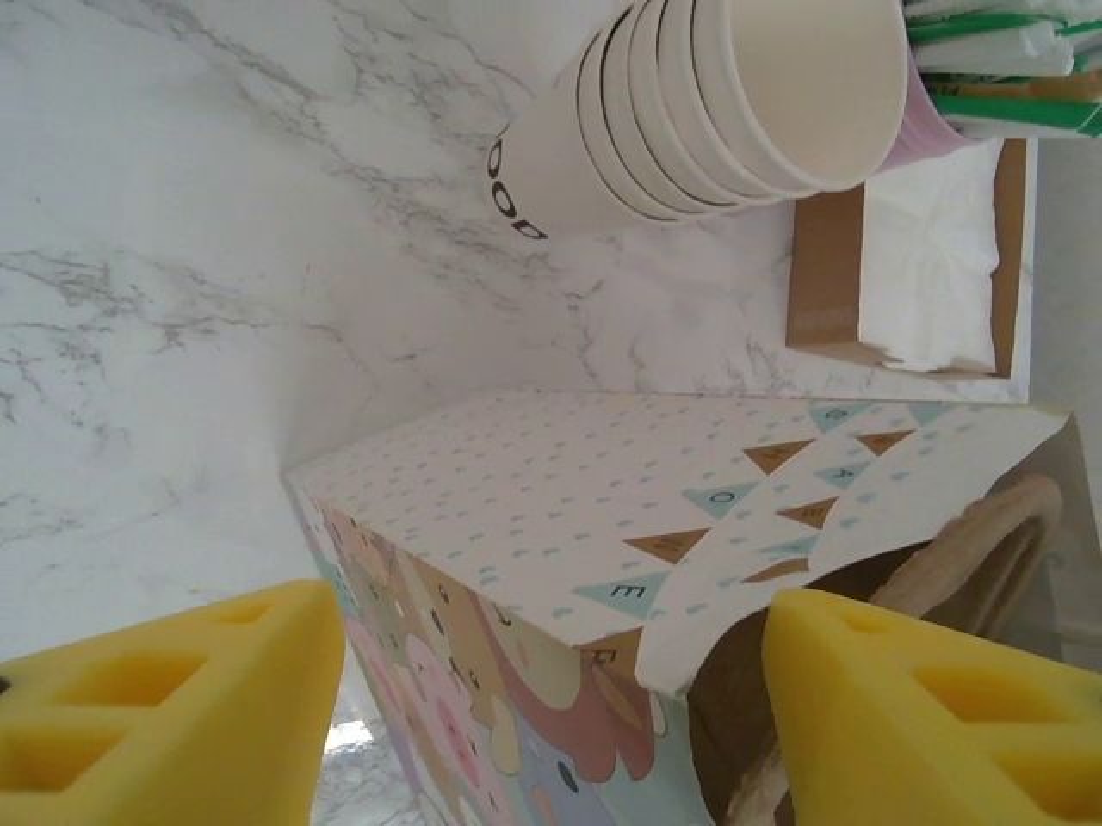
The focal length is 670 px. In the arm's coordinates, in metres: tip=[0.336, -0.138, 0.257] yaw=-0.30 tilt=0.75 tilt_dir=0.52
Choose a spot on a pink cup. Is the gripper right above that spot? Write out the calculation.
Pink cup: pixel (923, 138)
Where the gripper would land: (267, 478)
Error right in the picture: about 0.269 m
Error up in the picture: about 0.166 m
Picture right, in the arm's axes = (cos(yaw), sin(yaw)) = (cos(-0.30), sin(-0.30)) = (0.955, -0.296)
Picture up, in the arm's axes = (-sin(yaw), cos(yaw)) = (0.296, 0.955)
Move = error right * picture right + error up * picture up = 0.269 * (0.955, -0.296) + 0.166 * (0.296, 0.955) = (0.306, 0.079) m
Goal = tip + move = (0.336, -0.138) + (0.306, 0.079) = (0.642, -0.059) m
Length of the move = sqrt(0.306^2 + 0.079^2) = 0.316 m
Lined up (within 0.02 m)? 0.316 >= 0.02, so no
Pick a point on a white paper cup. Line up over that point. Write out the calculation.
White paper cup: pixel (801, 78)
Where the gripper would land: (267, 478)
Error right in the picture: about 0.154 m
Error up in the picture: about 0.154 m
Picture right, in the arm's axes = (cos(yaw), sin(yaw)) = (cos(-0.30), sin(-0.30)) = (0.955, -0.296)
Picture up, in the arm's axes = (-sin(yaw), cos(yaw)) = (0.296, 0.955)
Move = error right * picture right + error up * picture up = 0.154 * (0.955, -0.296) + 0.154 * (0.296, 0.955) = (0.193, 0.101) m
Goal = tip + move = (0.336, -0.138) + (0.193, 0.101) = (0.529, -0.037) m
Length of the move = sqrt(0.193^2 + 0.101^2) = 0.218 m
Already lined up (within 0.02 m)? 0.218 >= 0.02, so no
